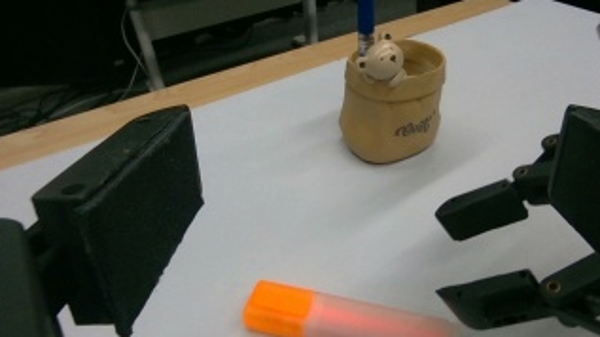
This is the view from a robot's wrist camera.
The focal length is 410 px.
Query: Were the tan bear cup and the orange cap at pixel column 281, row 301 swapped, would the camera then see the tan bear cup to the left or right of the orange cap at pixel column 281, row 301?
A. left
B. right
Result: A
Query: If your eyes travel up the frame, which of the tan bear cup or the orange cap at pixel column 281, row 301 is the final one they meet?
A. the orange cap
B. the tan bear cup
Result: B
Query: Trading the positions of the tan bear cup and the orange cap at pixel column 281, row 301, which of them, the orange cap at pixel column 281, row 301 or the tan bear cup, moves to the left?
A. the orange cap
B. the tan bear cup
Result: B
